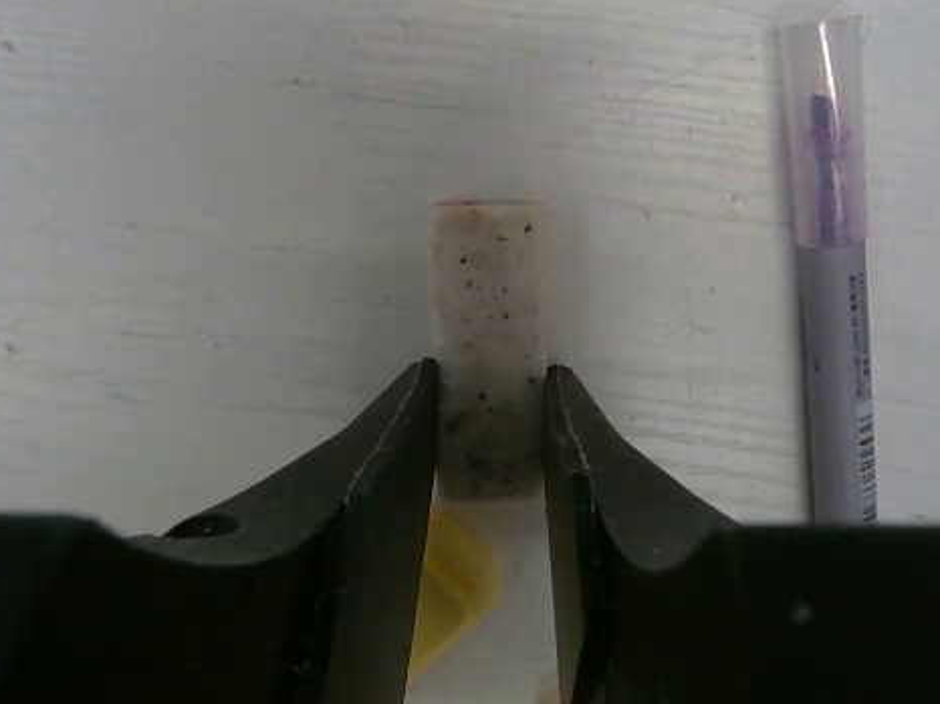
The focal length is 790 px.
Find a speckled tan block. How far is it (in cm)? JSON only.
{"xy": [491, 347], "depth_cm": 13.8}
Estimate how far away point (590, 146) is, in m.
0.142
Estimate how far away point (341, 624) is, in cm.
7.0
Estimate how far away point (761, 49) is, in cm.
13.9
